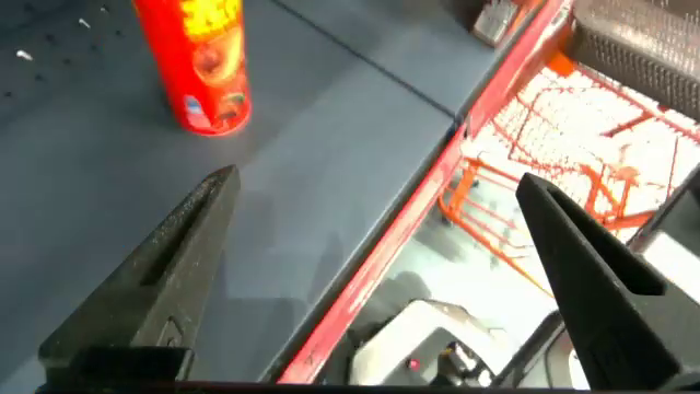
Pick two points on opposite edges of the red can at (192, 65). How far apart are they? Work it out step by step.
True size ≈ 5.8 cm
Opposite edges: (158, 69), (245, 61)
Apparent size = √((245 - 158)² + (69 - 61)²) = 87 px
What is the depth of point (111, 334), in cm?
6.6
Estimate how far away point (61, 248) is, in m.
0.24
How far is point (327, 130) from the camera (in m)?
0.33
